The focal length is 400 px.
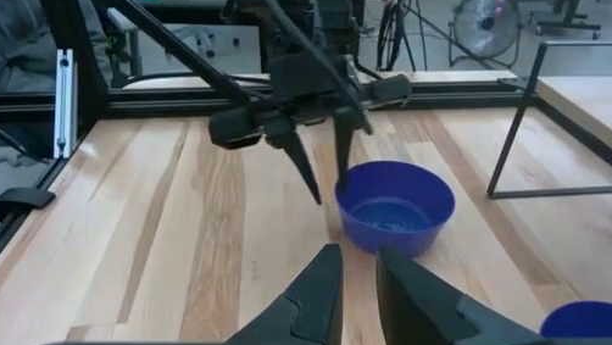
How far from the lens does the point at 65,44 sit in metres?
0.550

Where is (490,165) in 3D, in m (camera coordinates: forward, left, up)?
(0.514, -0.244, 0.009)

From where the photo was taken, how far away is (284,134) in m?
0.359

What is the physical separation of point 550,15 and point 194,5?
12.937 ft

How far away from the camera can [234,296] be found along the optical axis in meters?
0.337

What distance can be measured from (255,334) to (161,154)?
51.1 cm

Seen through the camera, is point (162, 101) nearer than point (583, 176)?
No

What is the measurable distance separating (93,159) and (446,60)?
10.378ft

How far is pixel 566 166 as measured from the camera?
1.680 ft

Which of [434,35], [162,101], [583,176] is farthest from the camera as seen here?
[434,35]

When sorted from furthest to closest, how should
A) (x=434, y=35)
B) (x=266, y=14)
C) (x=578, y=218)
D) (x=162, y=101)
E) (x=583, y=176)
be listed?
(x=434, y=35)
(x=162, y=101)
(x=583, y=176)
(x=578, y=218)
(x=266, y=14)

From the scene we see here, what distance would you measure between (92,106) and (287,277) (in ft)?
1.419

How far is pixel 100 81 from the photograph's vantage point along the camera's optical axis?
59.4 cm

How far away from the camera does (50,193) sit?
0.450 meters

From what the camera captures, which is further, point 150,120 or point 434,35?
point 434,35

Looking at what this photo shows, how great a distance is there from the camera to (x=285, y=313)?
0.218ft

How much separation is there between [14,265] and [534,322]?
0.464 m

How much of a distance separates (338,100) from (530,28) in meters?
4.151

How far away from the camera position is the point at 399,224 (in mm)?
415

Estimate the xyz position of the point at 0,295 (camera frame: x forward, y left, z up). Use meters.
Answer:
(0.339, 0.260, -0.105)

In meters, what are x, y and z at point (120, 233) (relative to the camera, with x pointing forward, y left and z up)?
(0.404, 0.188, -0.062)

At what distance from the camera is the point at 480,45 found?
3.291 m
